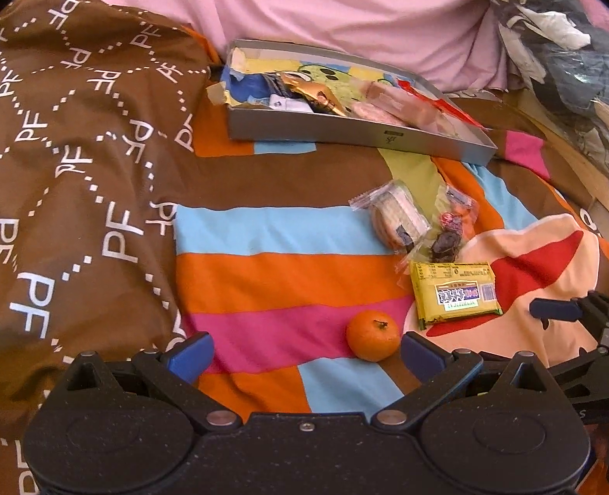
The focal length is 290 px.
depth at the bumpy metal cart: can't see any bumpy metal cart
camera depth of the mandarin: 17 cm
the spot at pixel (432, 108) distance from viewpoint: 28 cm
